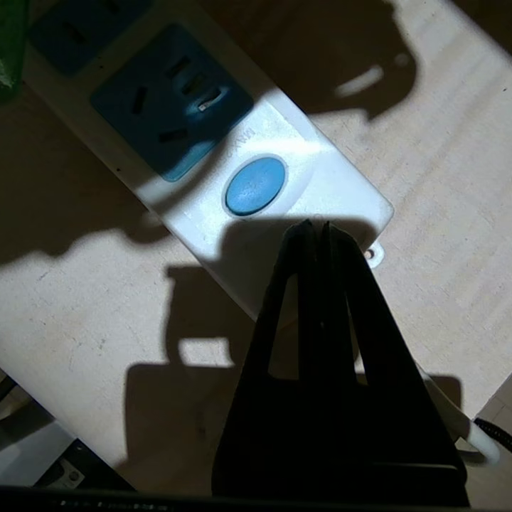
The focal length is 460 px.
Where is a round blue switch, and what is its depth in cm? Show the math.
Position in the image: (254, 186)
Edge pixels: (230, 211), (281, 160)
Apparent span = √((281 - 230)² + (211 - 160)²) = 72 px
Actual span ≈ 2.2 cm
Distance = focal length · actual span / apparent span = 460 · 2.2 / 72 = 14.1 cm
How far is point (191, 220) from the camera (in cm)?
14.2
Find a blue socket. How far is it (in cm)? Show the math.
Position in the image: (172, 99)
Edge pixels: (130, 59), (214, 146)
Apparent span = √((214 - 130)² + (146 - 59)²) = 121 px
Actual span ≈ 3.9 cm
Distance = focal length · actual span / apparent span = 460 · 3.9 / 121 = 14.8 cm
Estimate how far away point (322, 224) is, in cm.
13.9
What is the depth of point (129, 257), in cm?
16.8
